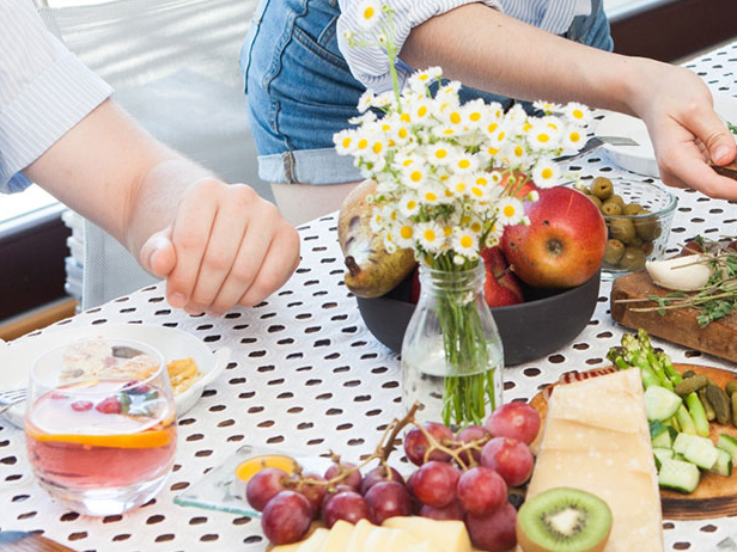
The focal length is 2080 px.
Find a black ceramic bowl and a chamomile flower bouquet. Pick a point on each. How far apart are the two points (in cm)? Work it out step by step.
Black ceramic bowl: pixel (515, 320), depth ≈ 159.4 cm
Chamomile flower bouquet: pixel (449, 213), depth ≈ 137.8 cm
Offset across the image ≈ 7.2 cm
Depth offset = 159.4 - 137.8 = 21.6 cm
Distance = sqrt(offset across the image^2 + depth offset^2) = sqrt(7.2^2 + 21.6^2) = 22.8 cm
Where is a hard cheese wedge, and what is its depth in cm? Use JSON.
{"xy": [608, 470], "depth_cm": 138.4}
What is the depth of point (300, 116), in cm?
212.5
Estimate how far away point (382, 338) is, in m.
1.627
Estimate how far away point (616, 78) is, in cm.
176.2
